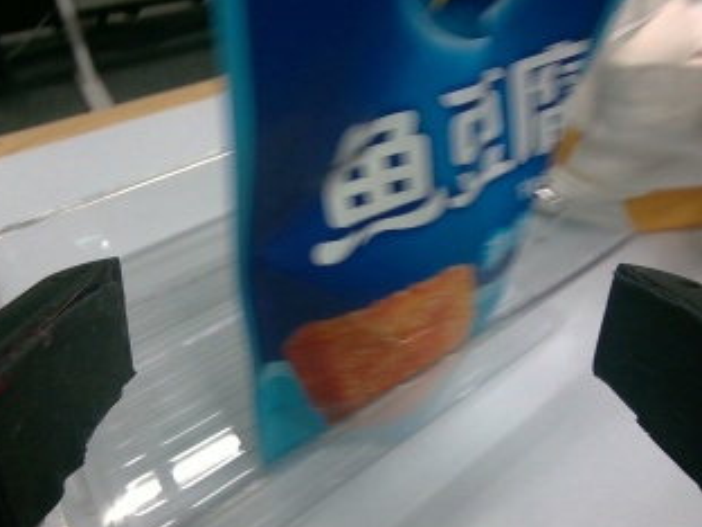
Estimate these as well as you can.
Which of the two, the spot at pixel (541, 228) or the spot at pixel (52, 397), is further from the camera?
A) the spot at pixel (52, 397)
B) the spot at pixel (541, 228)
B) the spot at pixel (541, 228)
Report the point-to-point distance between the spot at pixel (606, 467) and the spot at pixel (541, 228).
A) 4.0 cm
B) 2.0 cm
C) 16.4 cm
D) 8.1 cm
C) 16.4 cm
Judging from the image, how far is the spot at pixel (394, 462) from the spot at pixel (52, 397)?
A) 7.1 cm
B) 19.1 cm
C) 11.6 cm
B) 19.1 cm
